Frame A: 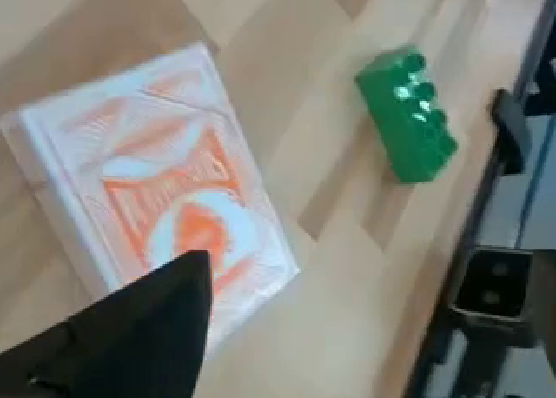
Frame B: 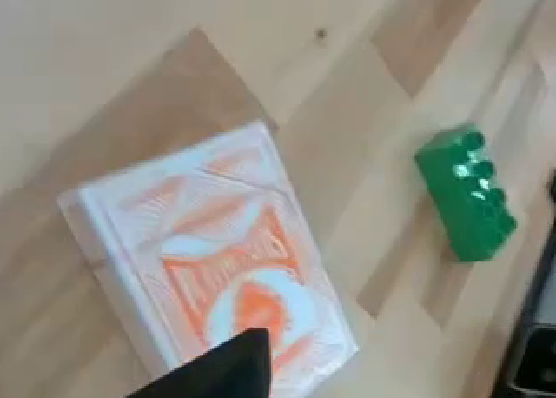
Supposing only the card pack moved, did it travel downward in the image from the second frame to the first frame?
no
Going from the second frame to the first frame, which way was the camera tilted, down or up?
down
